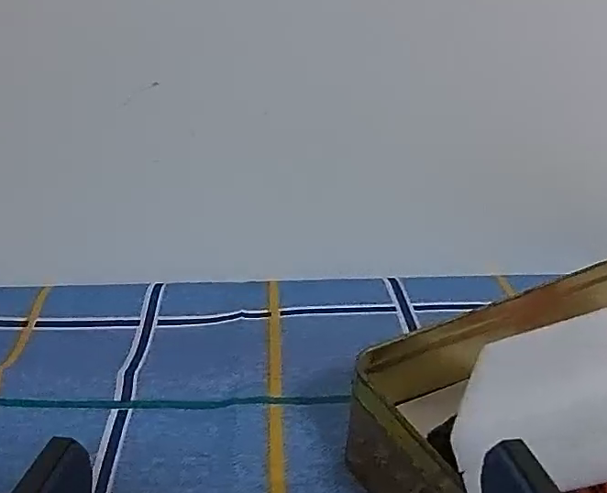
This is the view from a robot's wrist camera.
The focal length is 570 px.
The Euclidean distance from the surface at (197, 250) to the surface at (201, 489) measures 7.4 inches.
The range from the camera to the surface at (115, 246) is 14.8 inches.
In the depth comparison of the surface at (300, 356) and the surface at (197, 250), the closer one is the surface at (300, 356).
